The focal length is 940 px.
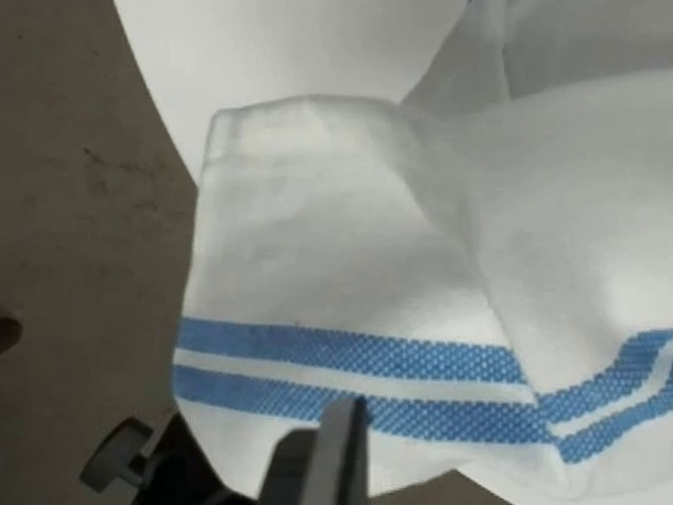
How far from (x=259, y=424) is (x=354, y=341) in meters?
0.044

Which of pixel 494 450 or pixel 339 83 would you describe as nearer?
pixel 494 450

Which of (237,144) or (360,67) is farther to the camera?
(360,67)

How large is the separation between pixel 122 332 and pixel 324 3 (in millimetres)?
1332

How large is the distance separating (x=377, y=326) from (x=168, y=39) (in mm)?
310

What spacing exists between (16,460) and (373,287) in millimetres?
1872

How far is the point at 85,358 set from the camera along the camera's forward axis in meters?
1.771

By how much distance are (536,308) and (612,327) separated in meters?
0.017

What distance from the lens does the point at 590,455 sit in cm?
21.6

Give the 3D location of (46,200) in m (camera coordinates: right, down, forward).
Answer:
(-0.465, -0.081, 1.609)

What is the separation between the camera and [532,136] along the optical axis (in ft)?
0.614

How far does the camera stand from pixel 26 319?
69.00 inches

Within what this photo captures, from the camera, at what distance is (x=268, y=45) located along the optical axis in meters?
0.488

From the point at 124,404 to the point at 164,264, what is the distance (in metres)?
0.343

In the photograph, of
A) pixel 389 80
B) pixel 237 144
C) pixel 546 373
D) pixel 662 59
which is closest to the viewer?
pixel 662 59

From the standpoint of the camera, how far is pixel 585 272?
0.195 m

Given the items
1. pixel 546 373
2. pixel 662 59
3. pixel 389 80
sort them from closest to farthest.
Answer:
pixel 662 59, pixel 546 373, pixel 389 80

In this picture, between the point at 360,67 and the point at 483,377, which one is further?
the point at 360,67

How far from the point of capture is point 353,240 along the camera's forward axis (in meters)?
0.256

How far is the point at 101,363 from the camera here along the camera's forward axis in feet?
5.806

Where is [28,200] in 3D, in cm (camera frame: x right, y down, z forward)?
(-49.6, -8.1, 161.7)

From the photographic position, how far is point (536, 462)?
0.224 metres

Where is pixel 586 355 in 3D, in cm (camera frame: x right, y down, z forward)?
(5.6, 2.3, 20.4)
